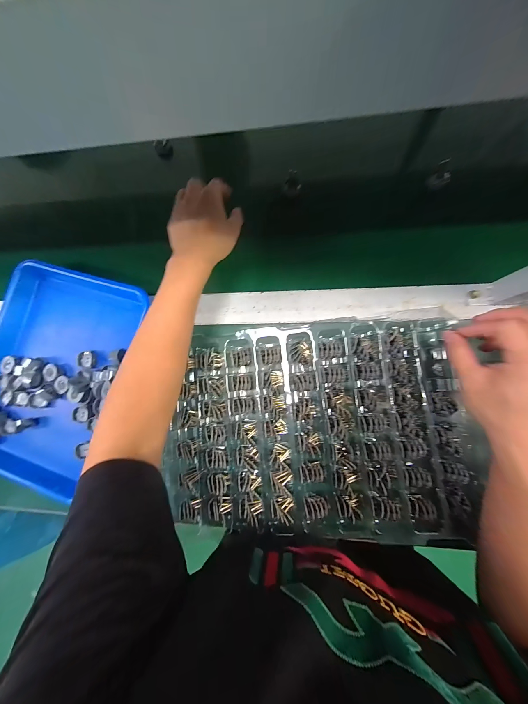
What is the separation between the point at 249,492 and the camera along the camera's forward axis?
1.070ft

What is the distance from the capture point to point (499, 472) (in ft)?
0.791

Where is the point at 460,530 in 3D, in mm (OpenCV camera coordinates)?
(230, 209, 286)

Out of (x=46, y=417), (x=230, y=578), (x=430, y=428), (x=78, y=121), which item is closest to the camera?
(x=230, y=578)

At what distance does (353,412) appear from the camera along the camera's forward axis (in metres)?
0.316

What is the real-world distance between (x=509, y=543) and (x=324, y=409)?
21.1 centimetres

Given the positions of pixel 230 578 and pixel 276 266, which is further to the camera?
pixel 276 266

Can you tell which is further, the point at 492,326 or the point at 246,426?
the point at 246,426

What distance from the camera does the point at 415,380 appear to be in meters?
0.315

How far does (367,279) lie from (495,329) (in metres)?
0.291

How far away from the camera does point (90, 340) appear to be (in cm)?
40.2

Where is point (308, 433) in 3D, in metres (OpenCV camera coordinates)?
(0.062, 0.111, 0.334)

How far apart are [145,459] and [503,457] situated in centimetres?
35.4

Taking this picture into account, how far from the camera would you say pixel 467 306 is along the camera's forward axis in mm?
334

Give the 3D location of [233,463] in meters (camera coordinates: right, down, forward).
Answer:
(-0.042, 0.152, 0.332)

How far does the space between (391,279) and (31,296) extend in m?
0.638

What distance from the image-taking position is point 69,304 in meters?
0.413

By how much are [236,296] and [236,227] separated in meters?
0.098

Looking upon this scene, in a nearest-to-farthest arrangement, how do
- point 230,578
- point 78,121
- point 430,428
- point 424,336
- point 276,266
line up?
1. point 230,578
2. point 430,428
3. point 424,336
4. point 276,266
5. point 78,121

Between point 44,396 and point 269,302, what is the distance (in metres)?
0.385

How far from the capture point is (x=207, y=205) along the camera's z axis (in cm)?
29.8

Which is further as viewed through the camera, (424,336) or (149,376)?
(424,336)

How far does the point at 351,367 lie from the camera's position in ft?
1.053
